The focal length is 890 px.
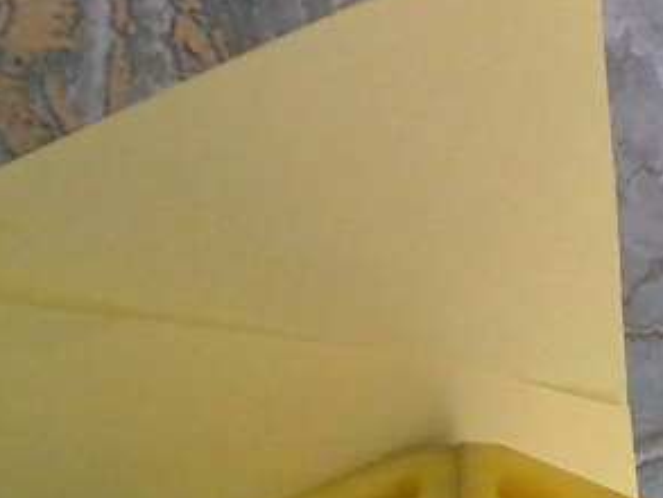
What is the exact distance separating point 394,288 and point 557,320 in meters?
0.027

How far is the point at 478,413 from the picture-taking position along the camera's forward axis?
0.092m

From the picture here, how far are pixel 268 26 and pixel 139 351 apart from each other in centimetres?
2.5

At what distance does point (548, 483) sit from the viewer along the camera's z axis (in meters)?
0.081

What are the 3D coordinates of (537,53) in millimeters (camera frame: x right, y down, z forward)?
(20, -19, 83)

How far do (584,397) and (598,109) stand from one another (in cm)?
3.5

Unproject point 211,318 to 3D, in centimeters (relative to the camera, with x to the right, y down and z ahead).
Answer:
(-0.9, 0.5, 6.8)

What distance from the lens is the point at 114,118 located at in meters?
0.060

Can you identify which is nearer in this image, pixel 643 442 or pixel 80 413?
pixel 80 413

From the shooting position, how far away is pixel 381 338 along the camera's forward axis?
8.0 centimetres

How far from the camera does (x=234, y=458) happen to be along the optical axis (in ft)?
0.242

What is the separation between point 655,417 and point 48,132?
0.098 m

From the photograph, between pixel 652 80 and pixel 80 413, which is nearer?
pixel 80 413

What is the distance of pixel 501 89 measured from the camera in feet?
0.265

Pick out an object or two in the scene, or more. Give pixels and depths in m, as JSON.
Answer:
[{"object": "paper plane", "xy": [272, 275], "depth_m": 0.070}]

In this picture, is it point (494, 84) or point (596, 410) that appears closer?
point (494, 84)

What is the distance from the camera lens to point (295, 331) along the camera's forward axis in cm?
7.3

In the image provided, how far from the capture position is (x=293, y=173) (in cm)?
6.9
